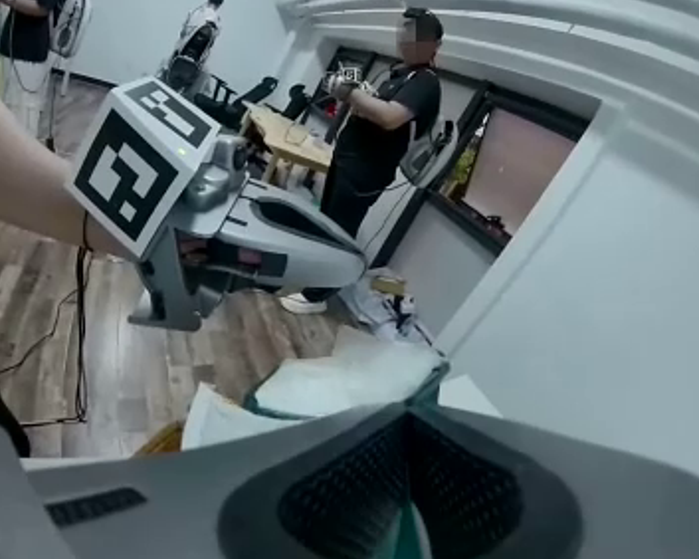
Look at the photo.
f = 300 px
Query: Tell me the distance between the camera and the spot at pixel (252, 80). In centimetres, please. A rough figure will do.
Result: 312 cm
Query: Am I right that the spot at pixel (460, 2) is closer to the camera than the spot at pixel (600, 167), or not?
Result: nope
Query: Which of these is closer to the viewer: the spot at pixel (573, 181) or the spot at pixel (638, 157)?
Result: the spot at pixel (638, 157)
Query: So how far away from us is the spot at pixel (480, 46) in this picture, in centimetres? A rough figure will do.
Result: 132 cm
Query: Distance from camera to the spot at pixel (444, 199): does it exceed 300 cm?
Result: nope
